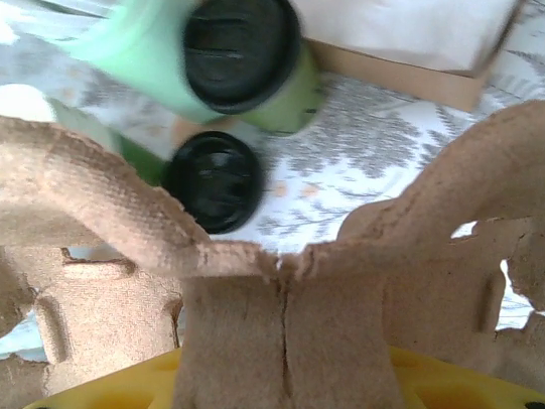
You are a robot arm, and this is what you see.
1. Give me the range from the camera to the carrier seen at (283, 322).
2.4 inches.
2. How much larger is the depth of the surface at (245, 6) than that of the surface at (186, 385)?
7.4 inches.
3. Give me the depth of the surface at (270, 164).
14.3 inches.
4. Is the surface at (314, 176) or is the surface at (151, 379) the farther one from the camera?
The surface at (314, 176).
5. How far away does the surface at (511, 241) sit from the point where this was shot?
3.9 inches.
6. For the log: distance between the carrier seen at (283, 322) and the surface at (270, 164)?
12.0 inches.
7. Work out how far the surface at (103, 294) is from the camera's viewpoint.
3.8 inches.
